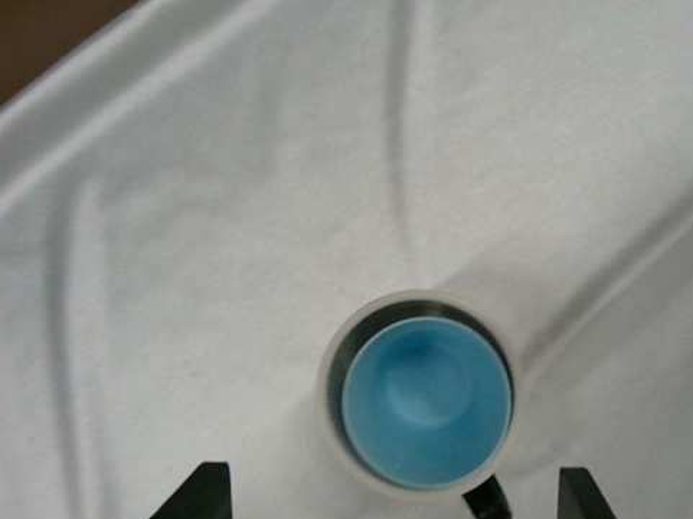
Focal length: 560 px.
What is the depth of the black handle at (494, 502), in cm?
26.4
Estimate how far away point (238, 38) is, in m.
0.36
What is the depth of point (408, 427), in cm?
26.6
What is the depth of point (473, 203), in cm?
34.5
